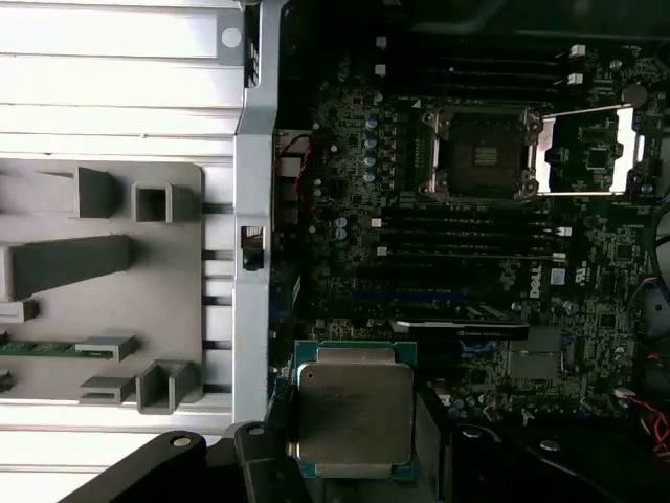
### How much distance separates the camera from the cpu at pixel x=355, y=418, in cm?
Somewhere near 15.3 centimetres.

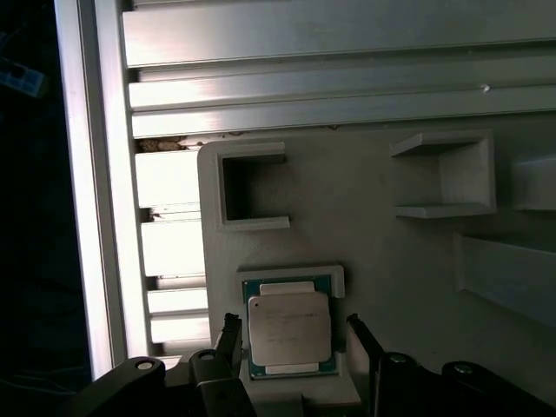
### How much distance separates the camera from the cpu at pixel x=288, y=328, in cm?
Somewhere near 17.9 centimetres.

